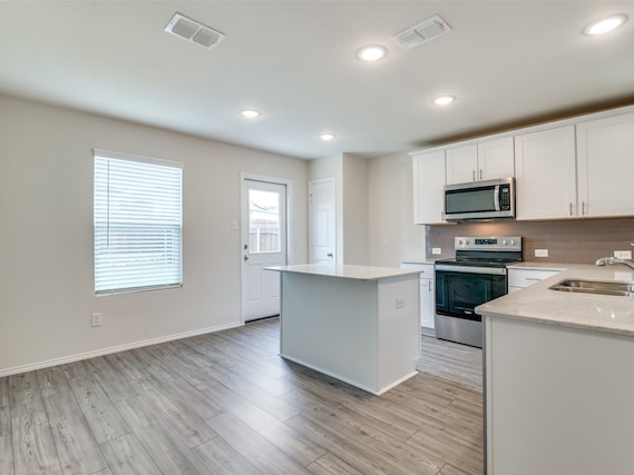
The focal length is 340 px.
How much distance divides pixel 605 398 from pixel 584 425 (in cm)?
13

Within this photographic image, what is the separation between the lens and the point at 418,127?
12.6ft

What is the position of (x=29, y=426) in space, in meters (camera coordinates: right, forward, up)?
(-1.84, 2.19, -1.21)

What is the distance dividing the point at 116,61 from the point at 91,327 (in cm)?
253

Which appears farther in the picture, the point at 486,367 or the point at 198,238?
the point at 198,238

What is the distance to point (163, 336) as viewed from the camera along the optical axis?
12.8 feet

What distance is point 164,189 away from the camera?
397 centimetres

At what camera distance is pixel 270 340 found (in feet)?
12.9

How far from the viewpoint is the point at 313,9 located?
1.85 metres

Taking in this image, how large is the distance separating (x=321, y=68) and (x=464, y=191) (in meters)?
2.34

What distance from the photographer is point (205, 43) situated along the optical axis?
216 centimetres

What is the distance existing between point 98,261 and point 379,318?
2.88 m

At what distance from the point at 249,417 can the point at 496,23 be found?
2898 millimetres

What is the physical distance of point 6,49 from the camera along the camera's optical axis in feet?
7.44

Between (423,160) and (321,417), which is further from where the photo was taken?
(423,160)

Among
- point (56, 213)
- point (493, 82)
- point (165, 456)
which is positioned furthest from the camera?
point (56, 213)

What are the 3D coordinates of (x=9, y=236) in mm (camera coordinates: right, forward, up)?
(-2687, 2992, 9)

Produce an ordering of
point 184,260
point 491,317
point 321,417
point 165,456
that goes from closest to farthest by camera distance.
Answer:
point 491,317 < point 165,456 < point 321,417 < point 184,260

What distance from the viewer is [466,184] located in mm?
3907

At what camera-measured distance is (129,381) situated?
2.86m

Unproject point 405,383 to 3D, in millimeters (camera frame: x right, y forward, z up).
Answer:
(723, 2748, -1195)

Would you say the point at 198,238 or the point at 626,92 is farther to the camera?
the point at 198,238

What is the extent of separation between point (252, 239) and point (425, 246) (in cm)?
246
